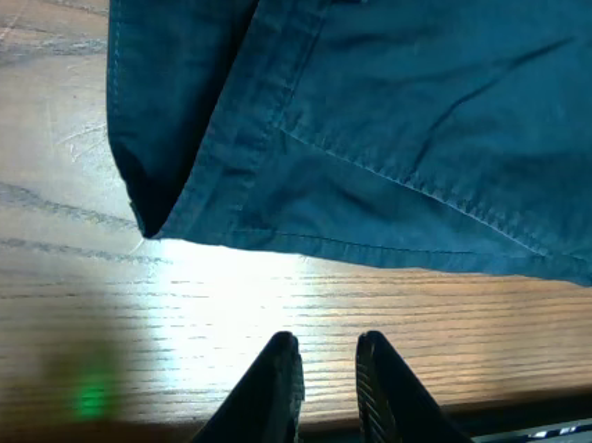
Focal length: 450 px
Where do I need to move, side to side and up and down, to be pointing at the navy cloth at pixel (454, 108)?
Roughly 5 cm to the right and 2 cm up.
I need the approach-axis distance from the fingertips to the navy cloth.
About 12 cm.
